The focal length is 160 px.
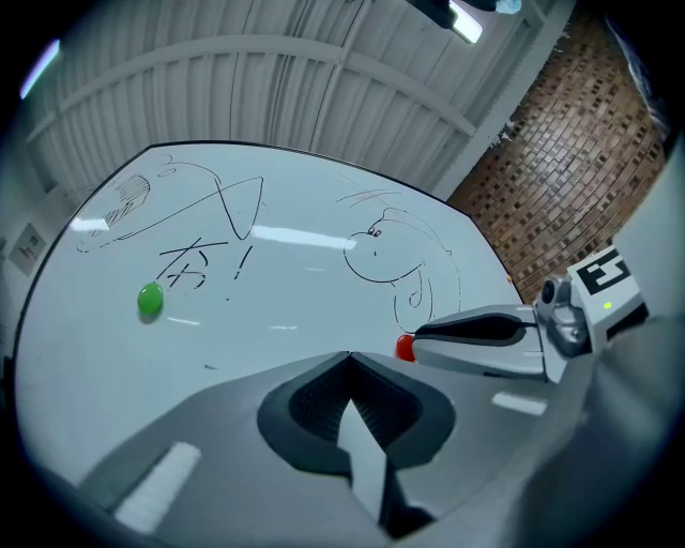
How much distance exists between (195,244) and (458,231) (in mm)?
617

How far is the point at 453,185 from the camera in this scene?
1.30m

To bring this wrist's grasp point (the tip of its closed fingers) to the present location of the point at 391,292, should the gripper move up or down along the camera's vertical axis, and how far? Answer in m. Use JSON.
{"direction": "up", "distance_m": 0.029}

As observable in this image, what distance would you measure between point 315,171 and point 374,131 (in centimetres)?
141.7

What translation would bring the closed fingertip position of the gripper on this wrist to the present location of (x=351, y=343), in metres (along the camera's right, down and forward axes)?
(-0.002, 0.014, 0.039)

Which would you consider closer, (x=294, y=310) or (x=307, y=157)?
(x=294, y=310)

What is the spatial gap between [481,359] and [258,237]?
0.786 feet

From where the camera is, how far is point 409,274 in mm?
235

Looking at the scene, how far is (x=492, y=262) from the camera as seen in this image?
0.45 metres

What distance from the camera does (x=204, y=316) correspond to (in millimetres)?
113

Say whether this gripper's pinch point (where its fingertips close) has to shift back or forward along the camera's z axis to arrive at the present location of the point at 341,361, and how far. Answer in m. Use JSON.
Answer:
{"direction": "back", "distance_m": 0.020}

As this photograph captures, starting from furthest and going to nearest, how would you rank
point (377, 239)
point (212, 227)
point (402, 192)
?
1. point (402, 192)
2. point (377, 239)
3. point (212, 227)

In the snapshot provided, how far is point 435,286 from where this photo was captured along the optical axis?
0.24 m

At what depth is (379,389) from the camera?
0.07m

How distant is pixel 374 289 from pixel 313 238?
0.335 feet

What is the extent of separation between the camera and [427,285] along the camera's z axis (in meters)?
0.24

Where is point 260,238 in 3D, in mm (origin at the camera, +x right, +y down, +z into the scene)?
(-101, -42, 177)

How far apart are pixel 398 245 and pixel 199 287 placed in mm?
276

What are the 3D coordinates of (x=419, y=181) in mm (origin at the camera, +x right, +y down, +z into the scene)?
(867, -1084, 1656)

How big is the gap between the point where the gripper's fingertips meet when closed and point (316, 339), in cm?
4.5

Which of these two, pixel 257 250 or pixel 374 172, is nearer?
pixel 257 250

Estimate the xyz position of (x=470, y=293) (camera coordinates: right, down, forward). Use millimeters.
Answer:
(250, 41, 275)

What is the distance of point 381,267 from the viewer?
0.725 feet

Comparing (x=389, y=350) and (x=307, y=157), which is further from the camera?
(x=307, y=157)

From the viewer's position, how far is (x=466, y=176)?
3.786ft

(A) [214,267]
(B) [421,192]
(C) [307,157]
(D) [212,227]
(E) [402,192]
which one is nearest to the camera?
(A) [214,267]

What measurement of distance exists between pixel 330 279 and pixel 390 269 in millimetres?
93
